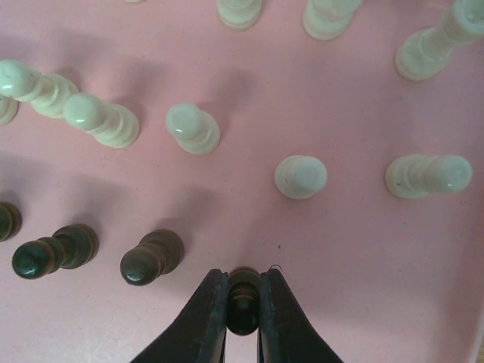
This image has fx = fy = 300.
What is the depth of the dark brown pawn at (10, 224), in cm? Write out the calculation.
True size ≈ 1.3 cm
Edge pixels: (10, 204), (10, 237)
Apparent size = 237 - 204 = 33 px
Depth = focal length * true size / apparent size = 300 * 1.3 / 33 = 11.8 cm
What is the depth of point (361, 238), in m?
0.108
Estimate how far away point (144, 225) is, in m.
0.111
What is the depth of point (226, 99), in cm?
11.1
